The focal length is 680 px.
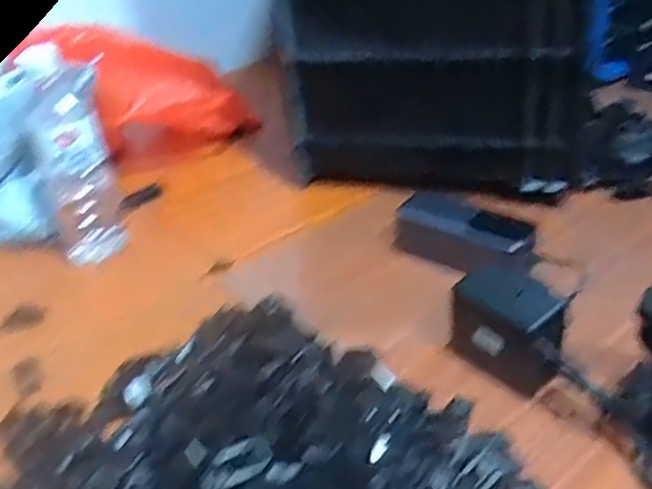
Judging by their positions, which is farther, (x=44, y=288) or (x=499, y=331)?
(x=44, y=288)

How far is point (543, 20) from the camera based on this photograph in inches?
25.19

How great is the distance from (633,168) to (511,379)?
0.377m

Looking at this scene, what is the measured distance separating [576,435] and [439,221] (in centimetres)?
23.5

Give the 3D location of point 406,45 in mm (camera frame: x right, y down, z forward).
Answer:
(81, -202, 688)

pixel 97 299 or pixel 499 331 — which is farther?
pixel 97 299

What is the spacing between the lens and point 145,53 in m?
0.888

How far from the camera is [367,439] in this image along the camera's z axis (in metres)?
0.457

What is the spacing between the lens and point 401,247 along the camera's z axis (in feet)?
2.212

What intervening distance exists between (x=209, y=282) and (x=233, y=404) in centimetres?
21.2

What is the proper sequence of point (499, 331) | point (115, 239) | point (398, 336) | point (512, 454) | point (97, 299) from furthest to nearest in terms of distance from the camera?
point (115, 239) > point (97, 299) > point (398, 336) > point (499, 331) > point (512, 454)

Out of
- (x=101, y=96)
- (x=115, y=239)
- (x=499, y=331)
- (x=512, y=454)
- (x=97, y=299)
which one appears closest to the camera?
(x=512, y=454)

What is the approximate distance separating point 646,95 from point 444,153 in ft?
1.630

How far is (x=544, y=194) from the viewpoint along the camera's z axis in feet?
2.421

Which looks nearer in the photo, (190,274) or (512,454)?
(512,454)

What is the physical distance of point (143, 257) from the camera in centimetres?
71.1

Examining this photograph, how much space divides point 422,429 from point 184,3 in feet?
2.541

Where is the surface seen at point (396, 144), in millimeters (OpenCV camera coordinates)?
(79, -114, 767)

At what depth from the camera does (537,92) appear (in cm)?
68.3

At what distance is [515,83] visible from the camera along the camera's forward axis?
67.7 cm

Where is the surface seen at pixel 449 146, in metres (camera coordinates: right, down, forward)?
(0.133, -0.105, 0.729)

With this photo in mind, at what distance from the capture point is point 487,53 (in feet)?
2.175

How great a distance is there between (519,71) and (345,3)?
18.9 centimetres
